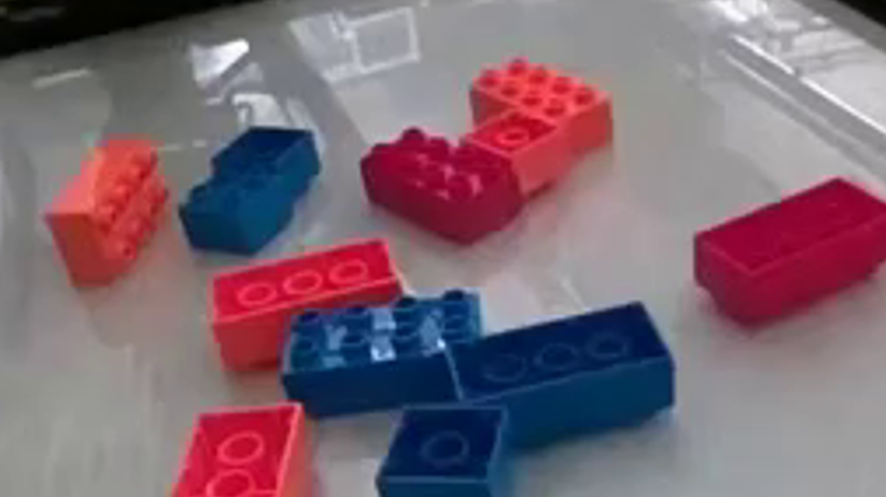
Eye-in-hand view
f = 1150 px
Question: Is the orange block at column 103, row 215 under 2 cm across? Reply YES or NO.
Answer: NO.

Question: On screen, is the blue brick at column 365, row 351 positioned down or up compared with the long red block at column 810, row 243?
Answer: Down.

Question: So if the long red block at column 810, row 243 were to go to where the long blue block at column 576, row 372 is, what's that move in the camera's left/right, up/down and forward/back?
Answer: 7.9 cm left / 4.4 cm down / 4.2 cm back.

Question: In terms of width, is the blue brick at column 365, row 351 larger than 1 cm? Reply YES or NO.
Answer: YES.

